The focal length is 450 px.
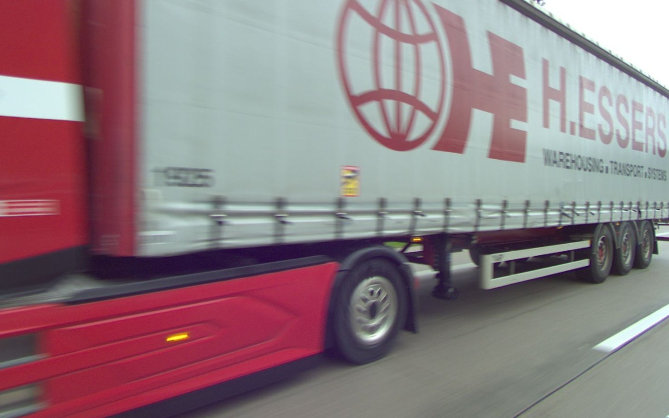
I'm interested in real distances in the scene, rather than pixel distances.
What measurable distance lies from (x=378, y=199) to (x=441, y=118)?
126 centimetres

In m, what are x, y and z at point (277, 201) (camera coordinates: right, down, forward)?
(-0.41, -0.05, 3.22)

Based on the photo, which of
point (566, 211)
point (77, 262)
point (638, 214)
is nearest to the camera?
point (77, 262)

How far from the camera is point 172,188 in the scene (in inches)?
117

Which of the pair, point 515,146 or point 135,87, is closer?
point 135,87

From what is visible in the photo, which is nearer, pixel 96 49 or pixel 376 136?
pixel 96 49

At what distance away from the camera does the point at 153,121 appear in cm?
268

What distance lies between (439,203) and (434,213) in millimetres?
106

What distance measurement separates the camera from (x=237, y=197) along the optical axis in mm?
3074

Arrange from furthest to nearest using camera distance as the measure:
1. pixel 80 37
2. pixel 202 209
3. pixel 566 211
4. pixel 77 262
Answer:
pixel 566 211 → pixel 77 262 → pixel 202 209 → pixel 80 37

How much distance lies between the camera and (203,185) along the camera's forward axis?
9.57 ft

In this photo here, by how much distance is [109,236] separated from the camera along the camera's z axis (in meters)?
2.53

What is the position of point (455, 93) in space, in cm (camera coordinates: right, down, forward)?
(128, -118, 477)

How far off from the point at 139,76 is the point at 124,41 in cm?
20

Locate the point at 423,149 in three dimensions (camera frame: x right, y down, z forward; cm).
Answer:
(86, -56, 439)

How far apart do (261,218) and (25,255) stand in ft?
4.66

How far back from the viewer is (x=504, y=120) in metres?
5.47

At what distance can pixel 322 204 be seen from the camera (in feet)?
11.6

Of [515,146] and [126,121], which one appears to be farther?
[515,146]

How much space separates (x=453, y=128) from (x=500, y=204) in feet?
3.94

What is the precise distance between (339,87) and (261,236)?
53.0 inches

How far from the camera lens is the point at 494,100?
5291 millimetres

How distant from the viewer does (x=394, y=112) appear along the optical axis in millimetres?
4054
